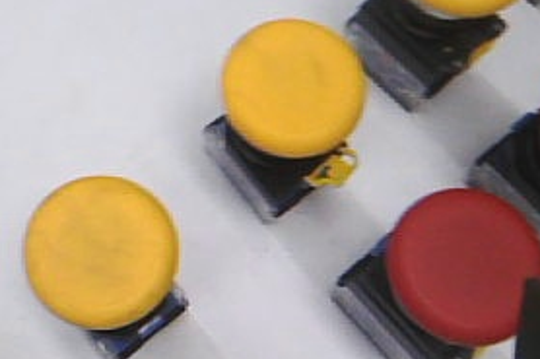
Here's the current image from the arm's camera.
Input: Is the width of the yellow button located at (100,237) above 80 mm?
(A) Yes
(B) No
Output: B
